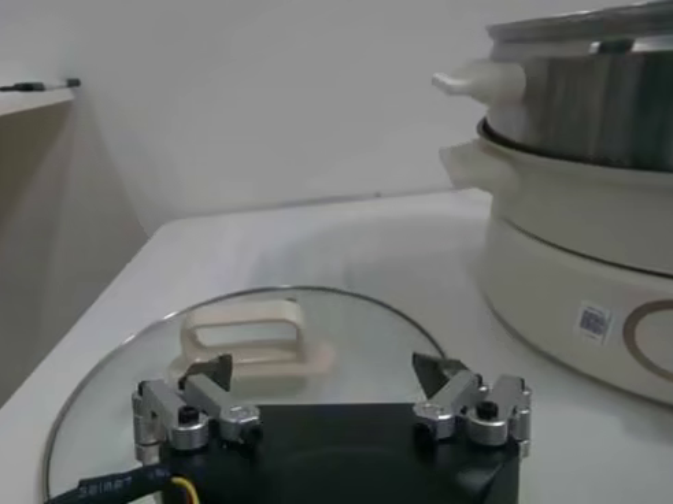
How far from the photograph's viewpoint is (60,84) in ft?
1.938

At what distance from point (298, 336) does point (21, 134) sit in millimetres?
608

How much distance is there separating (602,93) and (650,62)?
0.022 meters

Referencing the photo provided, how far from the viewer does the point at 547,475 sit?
25.4 centimetres

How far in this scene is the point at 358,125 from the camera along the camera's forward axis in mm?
654

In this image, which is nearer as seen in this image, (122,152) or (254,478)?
(254,478)

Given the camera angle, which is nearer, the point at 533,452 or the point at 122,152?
the point at 533,452

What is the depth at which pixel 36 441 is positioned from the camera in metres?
0.299

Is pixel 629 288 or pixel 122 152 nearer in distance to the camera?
pixel 629 288

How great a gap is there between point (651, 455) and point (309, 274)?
32.0 cm

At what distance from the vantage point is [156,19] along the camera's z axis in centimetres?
58.9

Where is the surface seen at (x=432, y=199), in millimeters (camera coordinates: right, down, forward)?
(136, -76, 668)

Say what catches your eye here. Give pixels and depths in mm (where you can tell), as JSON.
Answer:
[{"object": "small code sticker", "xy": [594, 322], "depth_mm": 285}, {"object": "steamer", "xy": [625, 233], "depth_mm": 258}, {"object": "glass lid", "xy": [255, 343]}]

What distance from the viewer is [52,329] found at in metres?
0.777

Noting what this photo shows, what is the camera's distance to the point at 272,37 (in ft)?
1.980

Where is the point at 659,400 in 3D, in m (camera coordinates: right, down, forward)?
(0.189, 0.087, 0.279)

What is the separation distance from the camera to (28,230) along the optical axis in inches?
27.57

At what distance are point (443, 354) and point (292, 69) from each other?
0.452 metres
